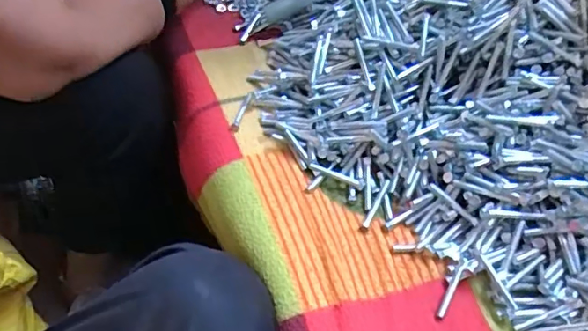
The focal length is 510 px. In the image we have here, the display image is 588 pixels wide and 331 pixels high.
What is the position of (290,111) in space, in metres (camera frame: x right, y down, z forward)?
(-0.004, -0.059, 0.561)

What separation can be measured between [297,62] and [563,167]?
297 mm

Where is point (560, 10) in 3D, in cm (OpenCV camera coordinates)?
(26.0, -15.3, 52.4)

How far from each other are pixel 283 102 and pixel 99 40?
0.665ft

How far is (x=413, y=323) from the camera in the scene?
0.443m

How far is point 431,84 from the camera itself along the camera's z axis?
537mm

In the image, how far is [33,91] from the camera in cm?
52.8

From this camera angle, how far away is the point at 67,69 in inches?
20.23

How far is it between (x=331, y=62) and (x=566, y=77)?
9.00 inches

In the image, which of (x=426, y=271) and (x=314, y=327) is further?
(x=426, y=271)

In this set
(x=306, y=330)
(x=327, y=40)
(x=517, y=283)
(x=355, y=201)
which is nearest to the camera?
(x=306, y=330)

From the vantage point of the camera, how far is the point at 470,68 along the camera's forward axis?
1.749 feet

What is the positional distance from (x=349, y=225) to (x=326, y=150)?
0.082 meters

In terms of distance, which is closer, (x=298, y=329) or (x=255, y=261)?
(x=298, y=329)

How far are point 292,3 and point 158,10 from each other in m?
0.162

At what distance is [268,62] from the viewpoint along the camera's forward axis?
0.627m

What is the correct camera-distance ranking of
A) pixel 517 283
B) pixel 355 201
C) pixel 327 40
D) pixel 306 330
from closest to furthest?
pixel 306 330, pixel 517 283, pixel 355 201, pixel 327 40

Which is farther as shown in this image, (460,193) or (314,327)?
(460,193)

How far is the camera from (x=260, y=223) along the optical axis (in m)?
0.478

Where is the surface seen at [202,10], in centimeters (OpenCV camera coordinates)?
(-12.4, -20.8, 68.1)

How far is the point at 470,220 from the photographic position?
1.610 feet

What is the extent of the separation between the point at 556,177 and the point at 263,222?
0.263 meters

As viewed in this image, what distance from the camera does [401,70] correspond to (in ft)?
1.782
